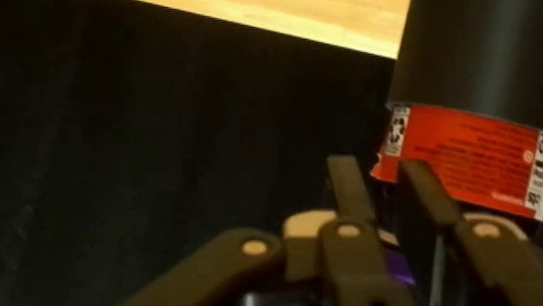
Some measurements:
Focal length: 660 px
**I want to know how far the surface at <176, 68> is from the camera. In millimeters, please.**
~768 mm

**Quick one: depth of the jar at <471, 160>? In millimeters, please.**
~257 mm

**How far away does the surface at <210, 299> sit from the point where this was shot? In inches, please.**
~4.2 in

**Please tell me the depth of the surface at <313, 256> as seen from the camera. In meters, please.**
~0.125 m

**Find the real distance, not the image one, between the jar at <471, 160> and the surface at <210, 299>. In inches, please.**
~6.9 in

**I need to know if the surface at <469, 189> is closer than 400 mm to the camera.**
yes

